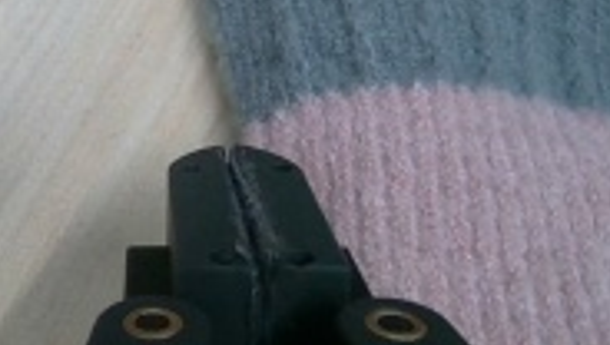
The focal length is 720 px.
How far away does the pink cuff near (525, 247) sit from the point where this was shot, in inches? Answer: About 5.2 inches
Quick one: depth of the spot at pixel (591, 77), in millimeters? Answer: About 149 millimeters
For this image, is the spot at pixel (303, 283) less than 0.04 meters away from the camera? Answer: No
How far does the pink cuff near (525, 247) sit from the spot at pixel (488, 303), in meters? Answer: About 0.017 meters
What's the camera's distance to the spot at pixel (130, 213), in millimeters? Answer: About 117 millimeters
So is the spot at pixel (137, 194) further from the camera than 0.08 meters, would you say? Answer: Yes
